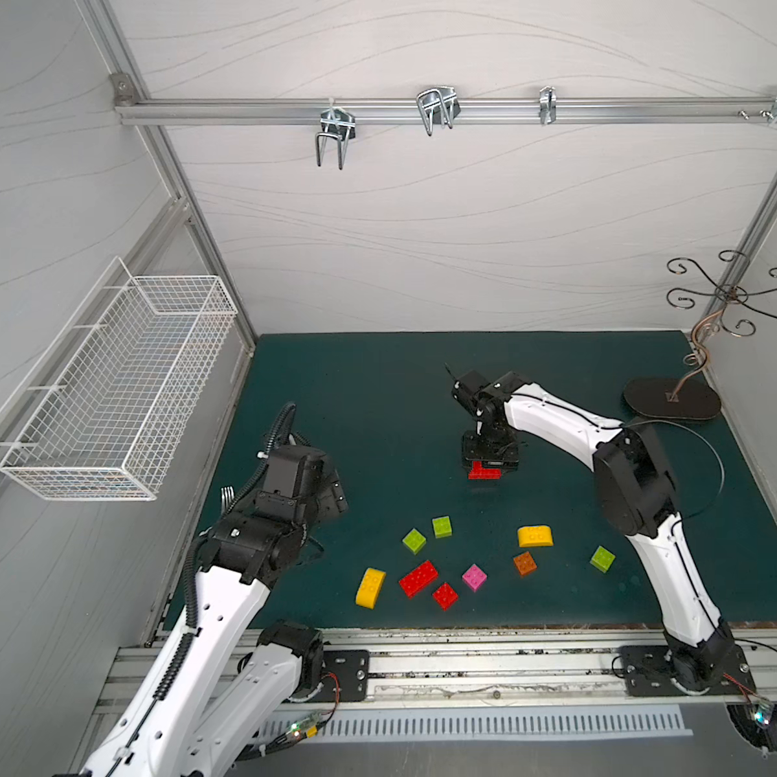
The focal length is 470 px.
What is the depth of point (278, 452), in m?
0.563
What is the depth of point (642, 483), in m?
0.603
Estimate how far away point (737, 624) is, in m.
0.803
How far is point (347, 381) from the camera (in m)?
1.137
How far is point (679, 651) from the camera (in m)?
0.677
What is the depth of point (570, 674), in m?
0.767
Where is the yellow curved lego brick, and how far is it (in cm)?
(528, 535), 88.7 cm
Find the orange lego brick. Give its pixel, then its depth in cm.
(525, 563), 85.3 cm
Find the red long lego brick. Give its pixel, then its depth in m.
(416, 582), 0.826 m
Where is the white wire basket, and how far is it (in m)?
(105, 406), 0.699 m
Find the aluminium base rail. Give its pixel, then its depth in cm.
(500, 668), 76.3 cm
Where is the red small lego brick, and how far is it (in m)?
(445, 596), 0.813 m
